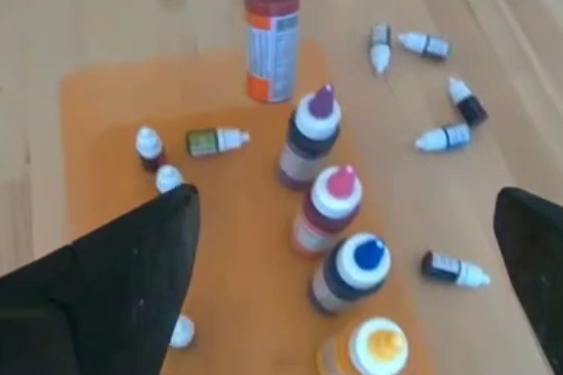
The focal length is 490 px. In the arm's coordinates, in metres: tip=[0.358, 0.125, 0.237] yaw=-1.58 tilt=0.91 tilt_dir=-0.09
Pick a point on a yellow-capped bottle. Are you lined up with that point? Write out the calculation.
Yellow-capped bottle: pixel (362, 357)
Spot straight below the gripper: (277, 357)
Gap right in the image ≈ 0.036 m
Gap up in the image ≈ -0.010 m
Image right, in the arm's axes = (cos(yaw), sin(yaw)) = (cos(-1.58), sin(-1.58)) = (-0.009, -1.000)
Image up, in the arm's axes = (-sin(yaw), cos(yaw)) = (1.000, -0.009)
Move = gap right · image right + gap up · image up = 0.036 · (-0.009, -1.000) + (-0.010) · (1.000, -0.009) = (-0.010, -0.036) m
New position = tip + move = (0.358, 0.125) + (-0.010, -0.036) = (0.348, 0.089) m
Length of the move = √((-0.010)² + (-0.036)²) = 0.037 m
Lined up (within 0.02 m)? 0.037 ≥ 0.02, so no
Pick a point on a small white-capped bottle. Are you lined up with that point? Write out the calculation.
Small white-capped bottle: pixel (444, 139)
Spot straight below the gripper: (277, 357)
Gap right in the image ≈ 0.132 m
Gap up in the image ≈ 0.167 m
Image right, in the arm's axes = (cos(yaw), sin(yaw)) = (cos(-1.58), sin(-1.58)) = (-0.009, -1.000)
Image up, in the arm's axes = (-sin(yaw), cos(yaw)) = (1.000, -0.009)
Move = gap right · image right + gap up · image up = 0.132 · (-0.009, -1.000) + 0.167 · (1.000, -0.009) = (0.166, -0.134) m
New position = tip + move = (0.358, 0.125) + (0.166, -0.134) = (0.524, -0.009) m
Length of the move = √(0.166² + (-0.134)²) = 0.213 m
Lined up (within 0.02 m)? 0.213 ≥ 0.02, so no
